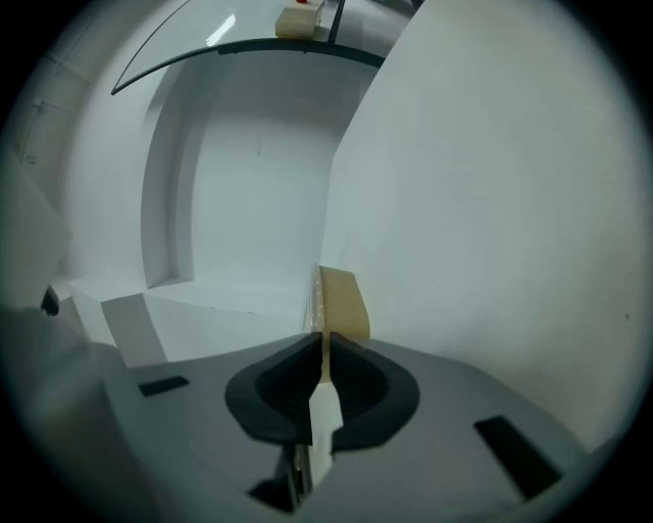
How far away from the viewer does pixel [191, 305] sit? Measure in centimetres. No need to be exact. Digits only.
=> 43
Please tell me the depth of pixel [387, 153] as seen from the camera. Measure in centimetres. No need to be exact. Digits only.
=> 11
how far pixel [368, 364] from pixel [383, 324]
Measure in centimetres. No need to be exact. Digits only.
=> 4
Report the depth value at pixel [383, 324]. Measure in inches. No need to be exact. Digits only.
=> 4
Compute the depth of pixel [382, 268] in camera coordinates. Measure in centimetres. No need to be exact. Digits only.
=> 11
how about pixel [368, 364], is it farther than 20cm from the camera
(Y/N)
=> N
